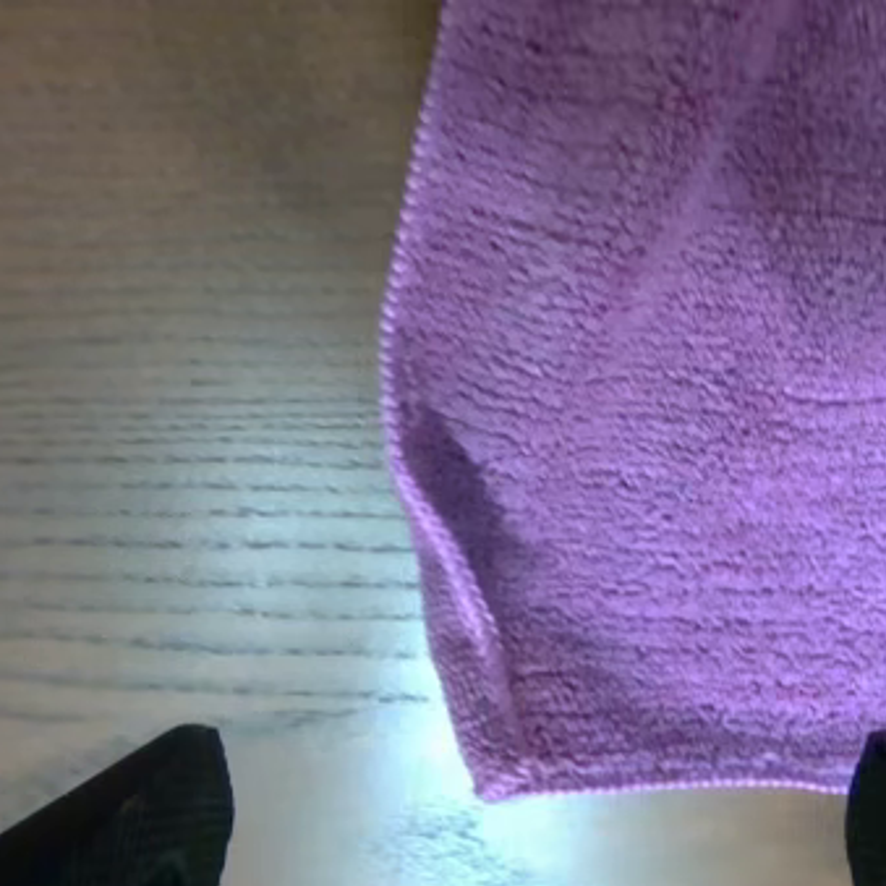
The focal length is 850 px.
| the pinched purple cloth near (x=876, y=291) target offset from the jaw tips | 6.3 cm right, 3.4 cm up, 8.1 cm forward |
